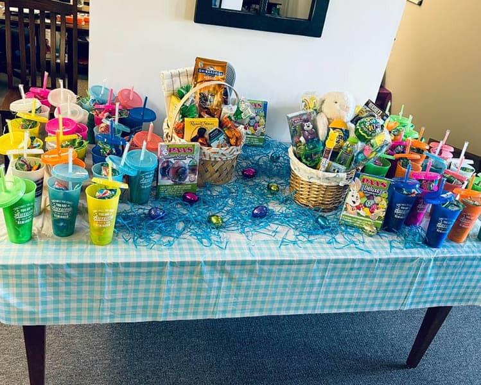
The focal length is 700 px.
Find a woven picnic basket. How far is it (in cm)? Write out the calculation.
Position in the image: (209, 156)
Edge pixels: (171, 70), (226, 181)
Apparent size = sqrt((226 - 171)**2 + (181 - 70)**2) = 124 px
Actual size ~ 39.0 cm
Distance from the camera = focal length * actual size / apparent size = 700 * 39.0 / 124 = 220.2 cm
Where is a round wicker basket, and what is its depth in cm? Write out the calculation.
Position in the image: (318, 185)
Edge pixels: (291, 174), (345, 196)
Apparent size = sqrt((345 - 291)**2 + (196 - 174)**2) = 58 px
Actual size ~ 17.8 cm
Distance from the camera = focal length * actual size / apparent size = 700 * 17.8 / 58 = 214.8 cm
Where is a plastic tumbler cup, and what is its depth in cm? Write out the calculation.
Position in the image: (21, 215)
Edge pixels: (14, 242), (30, 180)
Apparent size = sqrt((30 - 14)**2 + (242 - 180)**2) = 64 px
Actual size ~ 16.5 cm
Distance from the camera = focal length * actual size / apparent size = 700 * 16.5 / 64 = 180.5 cm
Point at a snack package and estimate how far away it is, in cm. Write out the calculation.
Position in the image: (211, 92)
Edge pixels: (209, 59), (209, 117)
Apparent size = 117 - 59 = 58 px
Actual size ~ 18.3 cm
Distance from the camera = focal length * actual size / apparent size = 700 * 18.3 / 58 = 220.9 cm
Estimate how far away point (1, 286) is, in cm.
181.0
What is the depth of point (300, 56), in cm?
250.6
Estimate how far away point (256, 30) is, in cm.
241.3
